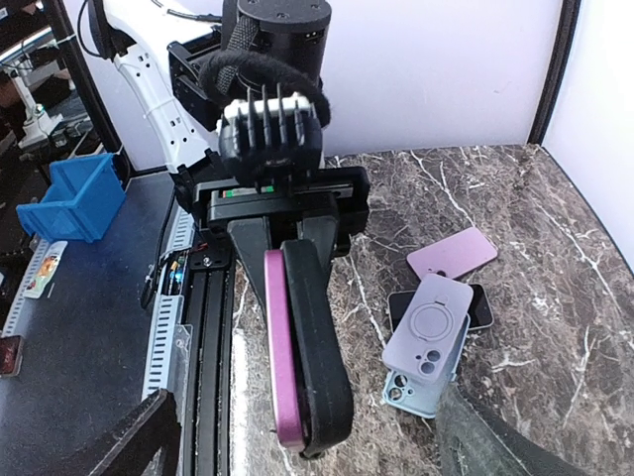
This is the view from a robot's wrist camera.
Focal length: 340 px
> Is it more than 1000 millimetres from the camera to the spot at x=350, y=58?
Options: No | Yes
No
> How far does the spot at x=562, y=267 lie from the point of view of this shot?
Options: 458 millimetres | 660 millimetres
458 millimetres
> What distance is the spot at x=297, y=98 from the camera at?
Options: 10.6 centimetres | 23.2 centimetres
10.6 centimetres
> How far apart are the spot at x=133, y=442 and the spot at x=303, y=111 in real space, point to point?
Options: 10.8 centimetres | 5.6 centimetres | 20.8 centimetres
10.8 centimetres
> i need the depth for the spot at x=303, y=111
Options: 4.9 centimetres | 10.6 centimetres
10.6 centimetres
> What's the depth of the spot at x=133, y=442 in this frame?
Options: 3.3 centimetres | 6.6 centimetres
6.6 centimetres
